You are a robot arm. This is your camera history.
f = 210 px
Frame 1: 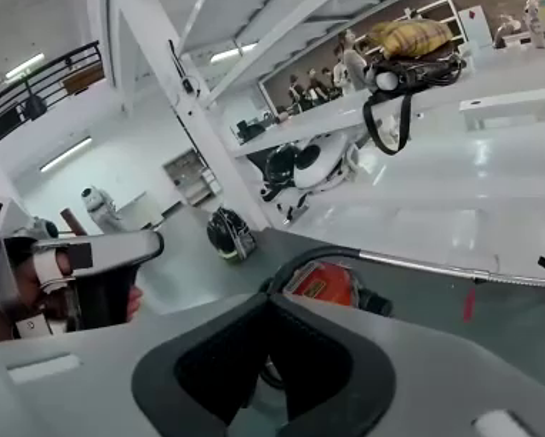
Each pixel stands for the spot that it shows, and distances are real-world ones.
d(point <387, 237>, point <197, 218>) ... 2.80 m
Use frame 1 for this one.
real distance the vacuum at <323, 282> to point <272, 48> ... 0.96 m
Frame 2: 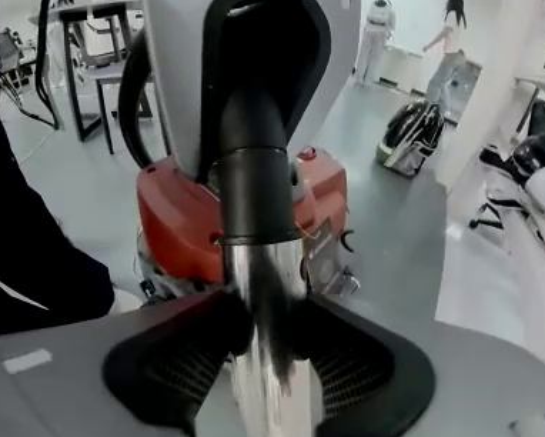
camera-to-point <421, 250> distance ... 0.75 m
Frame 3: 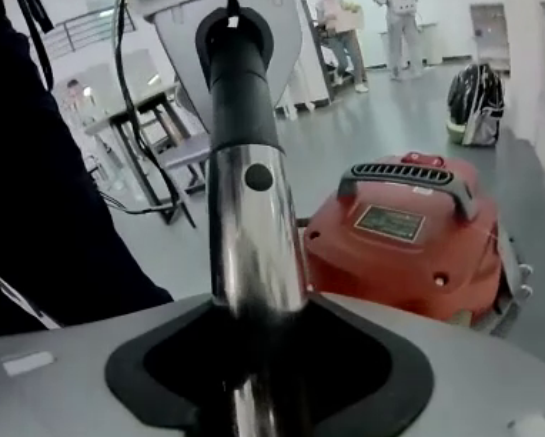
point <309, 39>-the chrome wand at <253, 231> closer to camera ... the chrome wand at <253, 231>
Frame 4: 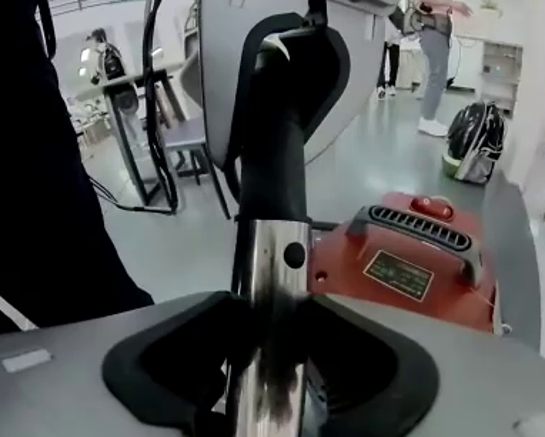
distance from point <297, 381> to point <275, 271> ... 0.05 m
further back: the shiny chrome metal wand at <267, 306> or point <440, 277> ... point <440, 277>
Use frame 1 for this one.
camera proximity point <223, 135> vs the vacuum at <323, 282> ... the vacuum at <323, 282>
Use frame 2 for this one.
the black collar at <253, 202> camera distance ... 0.09 m
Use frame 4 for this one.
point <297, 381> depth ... 0.08 m
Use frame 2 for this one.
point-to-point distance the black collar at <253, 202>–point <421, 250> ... 0.89 m
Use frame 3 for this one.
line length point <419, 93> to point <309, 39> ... 1.39 m
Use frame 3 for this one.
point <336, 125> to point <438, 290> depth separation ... 1.73 m
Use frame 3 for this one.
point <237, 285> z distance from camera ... 0.09 m
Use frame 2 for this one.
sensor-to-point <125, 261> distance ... 0.60 m
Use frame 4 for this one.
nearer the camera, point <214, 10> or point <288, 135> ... point <214, 10>
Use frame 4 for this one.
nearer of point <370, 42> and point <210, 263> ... point <370, 42>
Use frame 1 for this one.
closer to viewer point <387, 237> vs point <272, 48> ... point <272, 48>
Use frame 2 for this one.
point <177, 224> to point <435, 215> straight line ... 1.13 m
